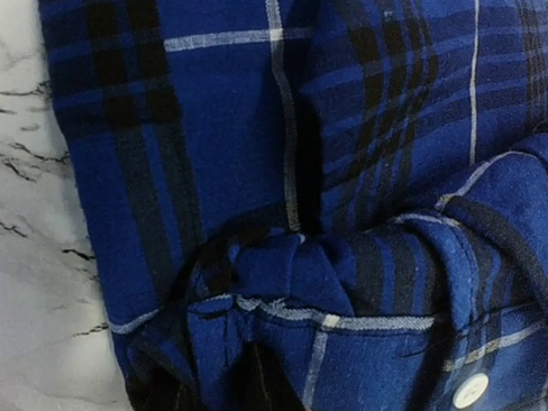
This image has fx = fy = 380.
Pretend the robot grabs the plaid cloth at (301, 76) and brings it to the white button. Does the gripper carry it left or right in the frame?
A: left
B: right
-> B
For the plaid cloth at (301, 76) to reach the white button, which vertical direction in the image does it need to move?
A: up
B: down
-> B
